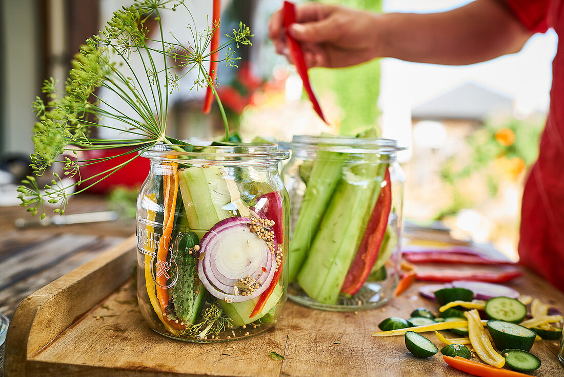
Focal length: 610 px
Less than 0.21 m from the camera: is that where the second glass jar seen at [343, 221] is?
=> No.
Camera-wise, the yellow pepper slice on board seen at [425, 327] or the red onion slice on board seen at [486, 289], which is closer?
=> The yellow pepper slice on board.
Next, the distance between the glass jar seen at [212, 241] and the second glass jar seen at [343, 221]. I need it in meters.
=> Around 0.132 m.
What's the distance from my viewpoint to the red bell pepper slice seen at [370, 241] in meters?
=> Around 0.513 m.
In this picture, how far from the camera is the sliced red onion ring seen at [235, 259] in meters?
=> Around 0.424 m.
